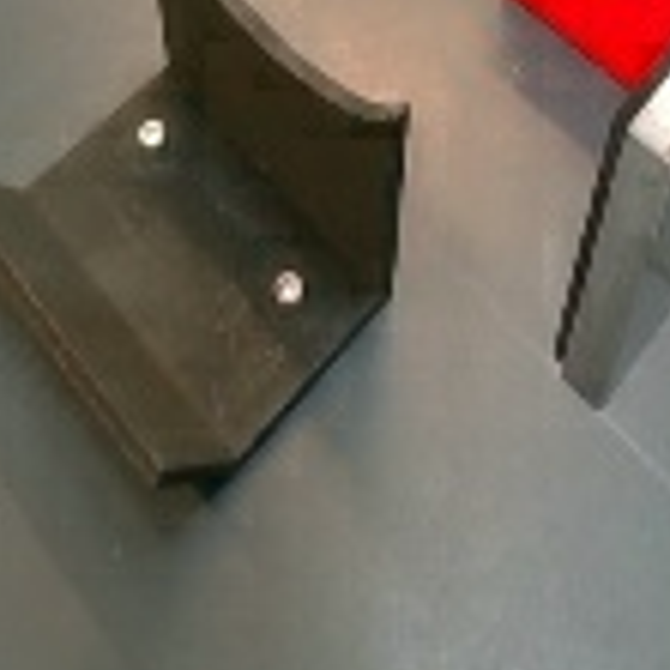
1. How far off is the surface at (552, 455) from whoever took this picture?
1: 81.8 centimeters
2: 31.9 centimeters
3: 19.9 centimeters
4: 51.1 centimeters
2
2. Which object has the greater depth, the surface at (570, 214) or the surface at (485, 630)?
1: the surface at (485, 630)
2: the surface at (570, 214)
2
3. Please report the distance between the lens and the surface at (365, 147).
1: 29.9 centimeters
2: 107.5 centimeters
3: 45.8 centimeters
4: 70.1 centimeters
1
4. does the surface at (389, 359) sit further than 20 centimeters away from the lens
1: No
2: Yes
2
5. Find the distance between the surface at (202, 588) and the camera.
1: 19.4 centimeters
2: 29.8 centimeters
3: 45.8 centimeters
2
